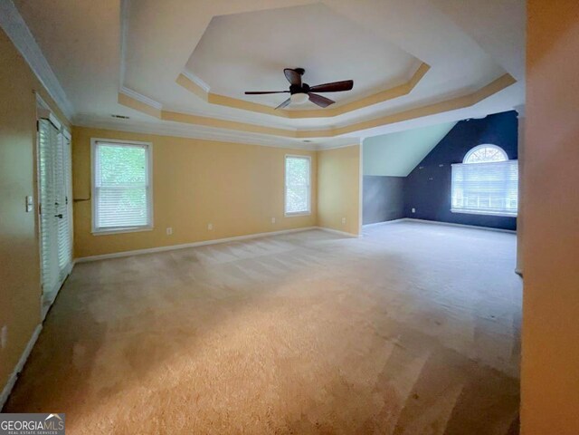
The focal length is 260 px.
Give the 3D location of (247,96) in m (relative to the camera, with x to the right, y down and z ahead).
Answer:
(-0.68, -1.96, 4.28)

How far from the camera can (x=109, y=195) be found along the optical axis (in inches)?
175

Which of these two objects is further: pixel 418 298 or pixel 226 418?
pixel 418 298

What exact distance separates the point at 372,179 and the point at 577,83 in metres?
7.51

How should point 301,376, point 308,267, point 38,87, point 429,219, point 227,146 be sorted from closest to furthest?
point 301,376, point 38,87, point 308,267, point 227,146, point 429,219

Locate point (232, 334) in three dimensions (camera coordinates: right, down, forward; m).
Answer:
(-0.48, 0.98, 2.19)

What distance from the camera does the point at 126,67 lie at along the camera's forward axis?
285 centimetres

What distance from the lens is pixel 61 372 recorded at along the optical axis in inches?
68.6

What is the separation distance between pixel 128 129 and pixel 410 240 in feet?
19.8

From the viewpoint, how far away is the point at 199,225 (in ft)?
17.8

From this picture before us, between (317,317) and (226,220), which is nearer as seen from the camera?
(317,317)

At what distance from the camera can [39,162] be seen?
2377 millimetres

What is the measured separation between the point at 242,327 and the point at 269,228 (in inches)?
167

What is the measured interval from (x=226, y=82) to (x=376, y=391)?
385 centimetres

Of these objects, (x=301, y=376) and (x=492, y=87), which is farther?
(x=492, y=87)

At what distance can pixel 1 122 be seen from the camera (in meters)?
1.60

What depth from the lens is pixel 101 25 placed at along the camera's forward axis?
6.03ft

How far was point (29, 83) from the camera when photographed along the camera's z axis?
6.98ft

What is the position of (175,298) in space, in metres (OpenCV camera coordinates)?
(-1.27, 0.90, 2.92)

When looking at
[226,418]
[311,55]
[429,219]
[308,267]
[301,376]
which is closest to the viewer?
[226,418]

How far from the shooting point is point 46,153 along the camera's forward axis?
260 cm

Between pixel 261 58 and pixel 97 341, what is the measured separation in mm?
3191

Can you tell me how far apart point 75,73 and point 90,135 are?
2009 millimetres
